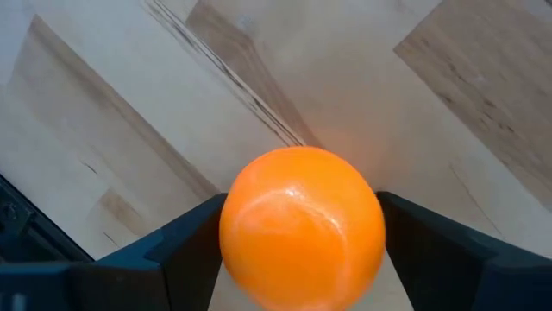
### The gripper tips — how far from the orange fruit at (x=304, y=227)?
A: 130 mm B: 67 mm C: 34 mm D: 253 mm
C: 34 mm

